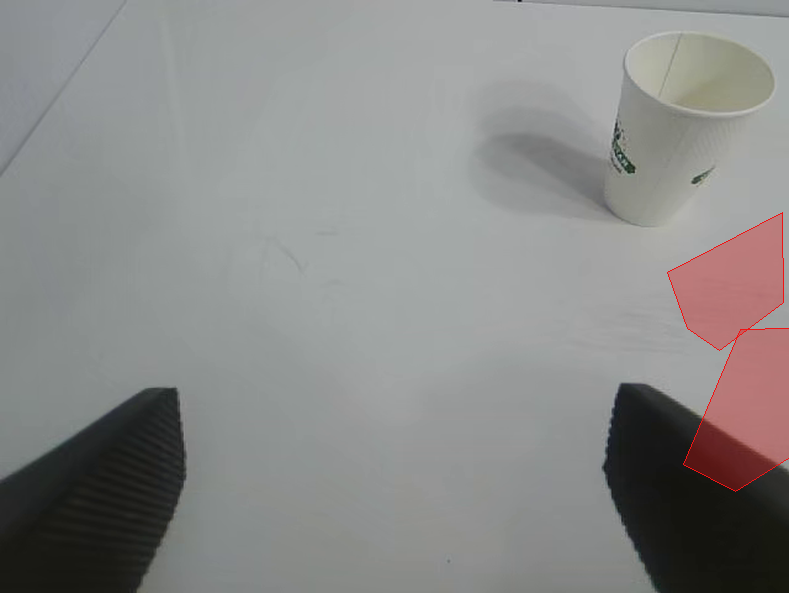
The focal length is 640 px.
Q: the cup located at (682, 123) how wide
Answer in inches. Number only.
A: 3.0
